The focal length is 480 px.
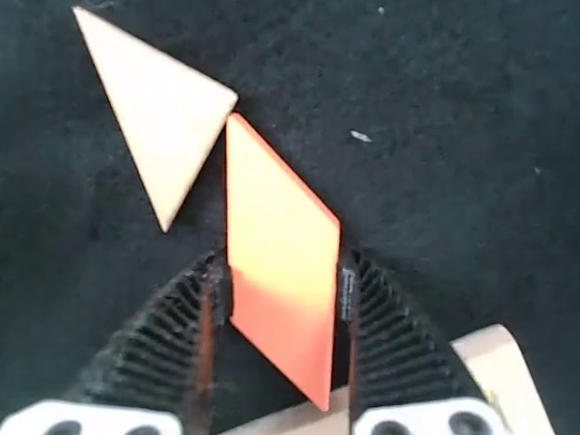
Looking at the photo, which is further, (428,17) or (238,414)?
(238,414)

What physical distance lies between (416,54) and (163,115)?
0.190 ft

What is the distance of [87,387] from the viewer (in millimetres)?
87

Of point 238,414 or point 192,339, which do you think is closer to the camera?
point 192,339

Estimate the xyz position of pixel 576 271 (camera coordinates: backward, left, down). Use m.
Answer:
(-0.120, -0.073, 0.014)

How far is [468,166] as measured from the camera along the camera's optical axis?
112 millimetres

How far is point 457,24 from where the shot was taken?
103 millimetres

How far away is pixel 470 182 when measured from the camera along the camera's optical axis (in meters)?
0.113

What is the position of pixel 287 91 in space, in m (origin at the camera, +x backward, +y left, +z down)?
(-0.109, 0.001, -0.029)

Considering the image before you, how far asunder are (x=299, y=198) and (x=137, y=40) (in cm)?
4.9

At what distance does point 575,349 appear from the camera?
0.127 metres

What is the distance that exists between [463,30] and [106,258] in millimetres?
100

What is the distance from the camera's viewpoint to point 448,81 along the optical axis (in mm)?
107

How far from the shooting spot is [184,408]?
0.084m

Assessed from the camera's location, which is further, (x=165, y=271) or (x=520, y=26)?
(x=165, y=271)

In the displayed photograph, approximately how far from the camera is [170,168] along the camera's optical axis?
11.2 cm

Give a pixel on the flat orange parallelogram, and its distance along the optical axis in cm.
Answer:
[281, 206], 11.4 cm

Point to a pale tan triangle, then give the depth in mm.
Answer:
(161, 109), 108 mm

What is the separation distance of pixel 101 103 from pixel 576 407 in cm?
14.8
